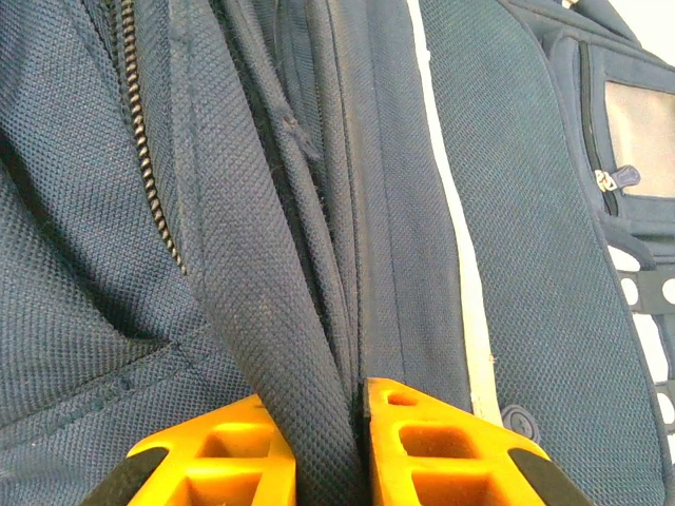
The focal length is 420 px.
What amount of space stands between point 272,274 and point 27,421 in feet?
0.245

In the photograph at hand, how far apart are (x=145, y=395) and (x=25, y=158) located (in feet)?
0.210

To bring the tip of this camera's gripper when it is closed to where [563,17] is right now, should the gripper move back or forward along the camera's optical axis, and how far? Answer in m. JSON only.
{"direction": "forward", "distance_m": 0.159}

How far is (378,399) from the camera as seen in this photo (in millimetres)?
80

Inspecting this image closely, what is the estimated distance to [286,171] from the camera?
8.8cm

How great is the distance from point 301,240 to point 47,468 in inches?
3.18

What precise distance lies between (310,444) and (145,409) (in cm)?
5.5

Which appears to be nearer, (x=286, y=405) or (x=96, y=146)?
(x=286, y=405)

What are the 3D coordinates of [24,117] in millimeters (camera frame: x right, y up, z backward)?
(-74, 32, -99)

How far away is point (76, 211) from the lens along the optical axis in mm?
101

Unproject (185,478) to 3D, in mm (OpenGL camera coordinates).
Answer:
(-21, -32, -58)

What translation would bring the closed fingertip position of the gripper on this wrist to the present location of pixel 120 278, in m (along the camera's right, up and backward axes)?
(-0.054, 0.027, -0.009)

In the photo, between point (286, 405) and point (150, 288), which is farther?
point (150, 288)

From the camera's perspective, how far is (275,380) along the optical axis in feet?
0.218

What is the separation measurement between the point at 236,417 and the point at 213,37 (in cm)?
6.9

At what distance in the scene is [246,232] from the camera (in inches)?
2.73

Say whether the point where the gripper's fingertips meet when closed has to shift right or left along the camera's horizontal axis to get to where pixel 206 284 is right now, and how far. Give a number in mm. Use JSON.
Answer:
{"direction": "left", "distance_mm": 22}

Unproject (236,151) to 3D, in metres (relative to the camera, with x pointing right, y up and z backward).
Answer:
(-0.017, 0.017, -0.073)

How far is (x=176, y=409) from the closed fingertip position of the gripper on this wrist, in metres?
0.041

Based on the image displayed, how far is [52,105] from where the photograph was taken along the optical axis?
99 millimetres

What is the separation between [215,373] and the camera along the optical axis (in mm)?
104

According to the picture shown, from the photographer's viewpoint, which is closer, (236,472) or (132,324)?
(236,472)

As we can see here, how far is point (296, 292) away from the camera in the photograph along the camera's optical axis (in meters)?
0.071

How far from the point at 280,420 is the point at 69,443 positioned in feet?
0.206

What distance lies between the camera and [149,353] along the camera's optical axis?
102 millimetres
